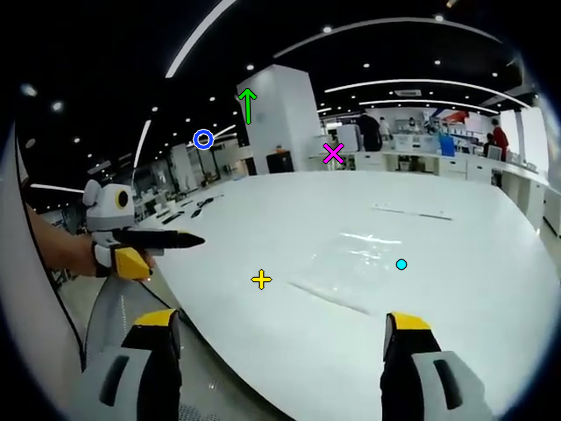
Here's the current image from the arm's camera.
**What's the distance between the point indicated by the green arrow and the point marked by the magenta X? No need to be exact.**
2.2 m

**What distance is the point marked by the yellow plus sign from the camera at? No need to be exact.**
0.4 m

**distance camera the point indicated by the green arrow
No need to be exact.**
3.0 m

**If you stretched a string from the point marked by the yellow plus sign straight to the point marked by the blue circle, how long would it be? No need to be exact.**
6.5 m

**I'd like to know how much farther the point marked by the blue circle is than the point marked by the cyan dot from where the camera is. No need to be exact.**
5.2 m

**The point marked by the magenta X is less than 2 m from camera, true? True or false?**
false

